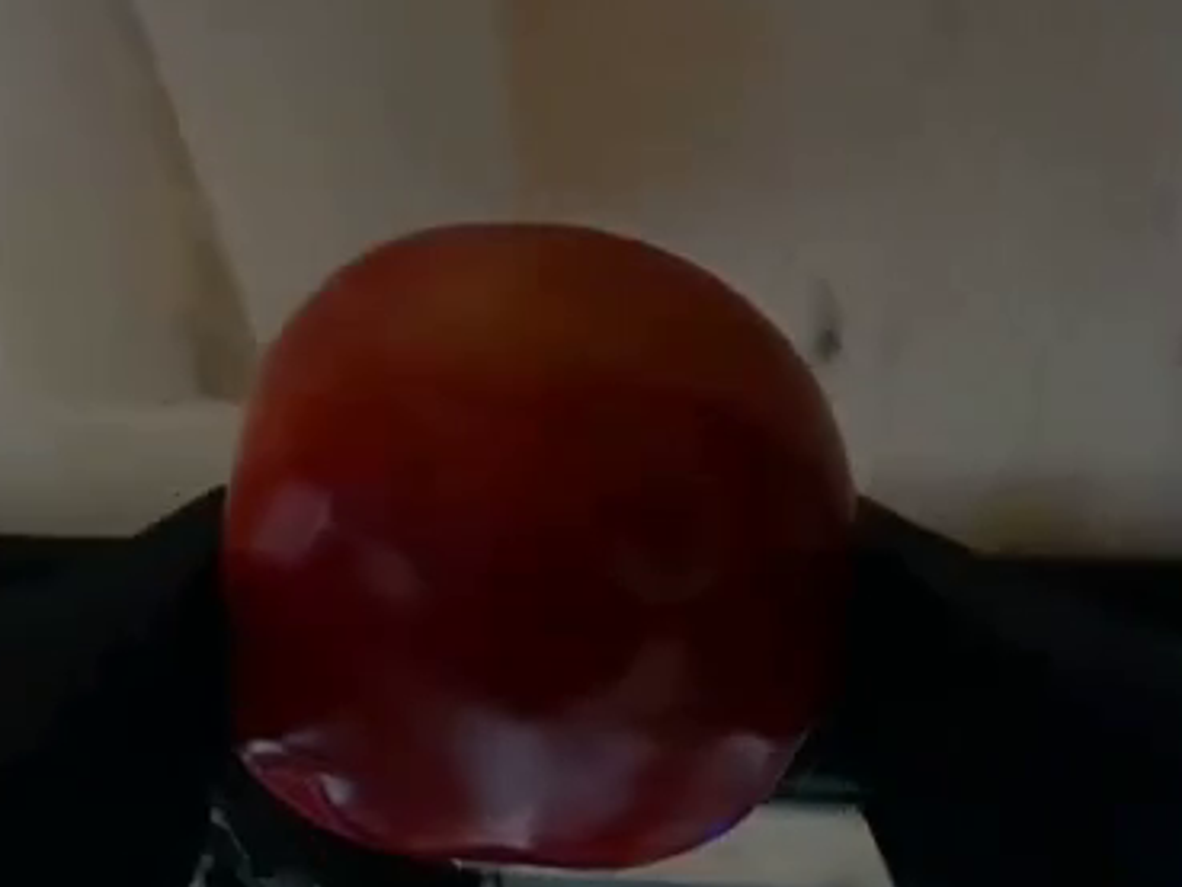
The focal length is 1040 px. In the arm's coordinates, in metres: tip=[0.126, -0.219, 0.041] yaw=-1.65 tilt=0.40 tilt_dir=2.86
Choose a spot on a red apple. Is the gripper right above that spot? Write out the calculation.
Red apple: at (530, 533)
Going straight down, the gripper lands at: (538, 546)
Offset right in the image ≈ -0.002 m
Offset up in the image ≈ 0.028 m
Image right, in the arm's axes = (cos(yaw), sin(yaw)) = (cos(-1.65), sin(-1.65)) = (-0.079, -0.997)
Image up, in the arm's axes = (-sin(yaw), cos(yaw)) = (0.997, -0.079)
Move = offset right × image right + offset up × image up = -0.002 × (-0.079, -0.997) + 0.028 × (0.997, -0.079) = (0.028, 0.000) m
Goal = tip + move = (0.126, -0.219) + (0.028, 0.000) = (0.154, -0.219) m
Distance to move = √(0.028² + 0.000²) = 0.028 m
Lined up (within 0.02 m)? 0.028 ≥ 0.02, so no
